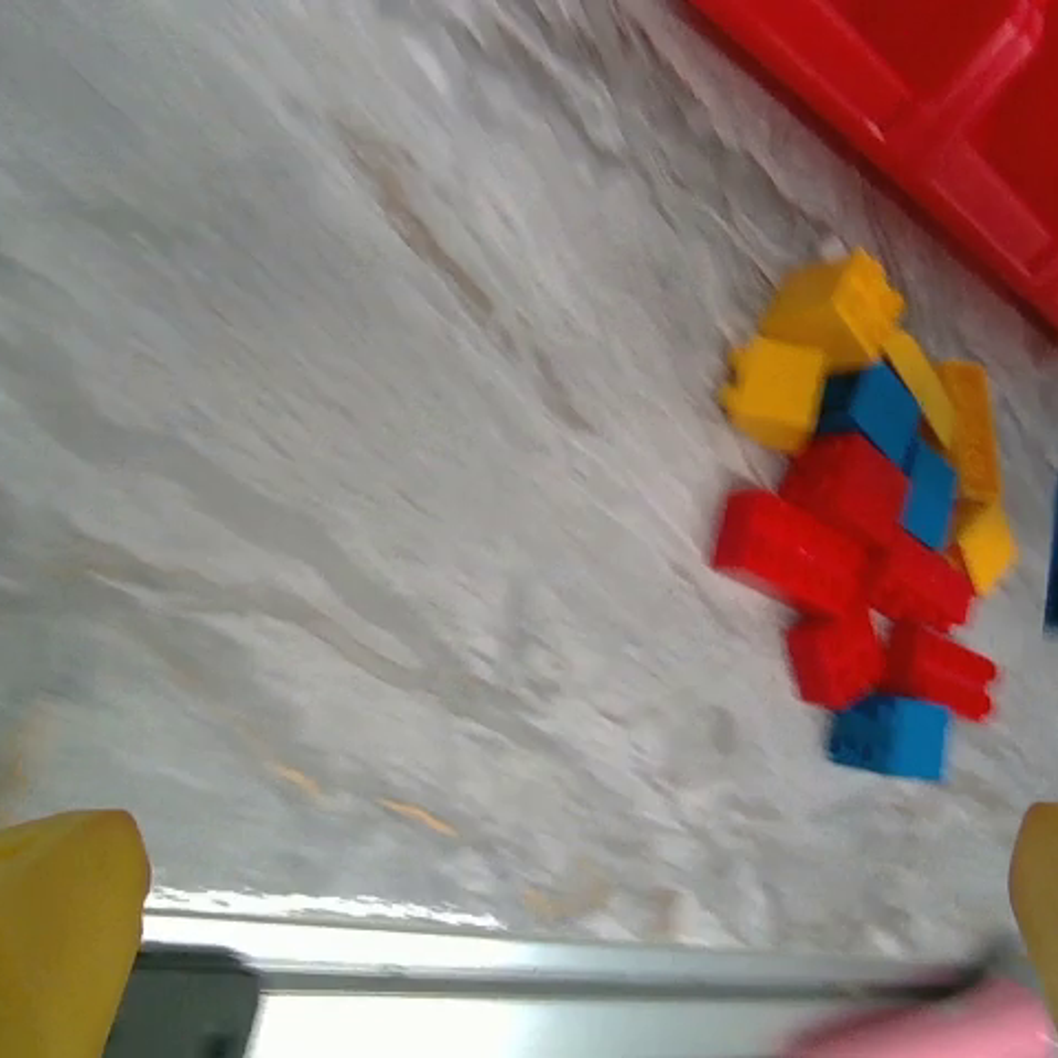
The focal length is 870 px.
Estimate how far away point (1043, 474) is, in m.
0.485
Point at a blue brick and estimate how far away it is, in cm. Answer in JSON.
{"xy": [867, 402], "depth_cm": 33.9}
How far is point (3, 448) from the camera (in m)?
0.199
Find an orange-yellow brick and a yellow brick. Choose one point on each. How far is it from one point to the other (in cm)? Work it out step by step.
Orange-yellow brick: pixel (975, 452), depth: about 39.9 cm
Yellow brick: pixel (838, 307), depth: about 32.1 cm
Offset across the image: about 10.0 cm
Depth offset = 39.9 - 32.1 = 7.8 cm
Distance = sqrt(offset across the image^2 + depth offset^2) = sqrt(10.0^2 + 7.8^2) = 12.7 cm
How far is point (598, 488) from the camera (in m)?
0.301
